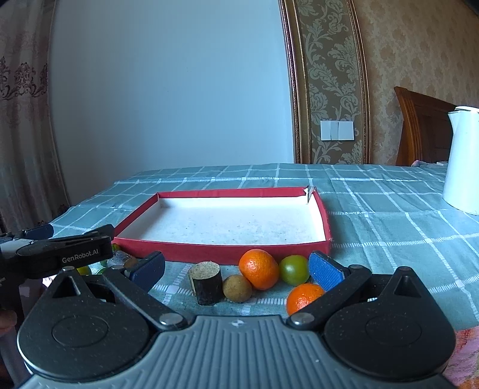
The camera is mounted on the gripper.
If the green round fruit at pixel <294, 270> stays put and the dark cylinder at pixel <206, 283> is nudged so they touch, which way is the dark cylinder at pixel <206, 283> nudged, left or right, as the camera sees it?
Right
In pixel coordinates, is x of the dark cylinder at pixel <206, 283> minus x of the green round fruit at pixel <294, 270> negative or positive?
Negative
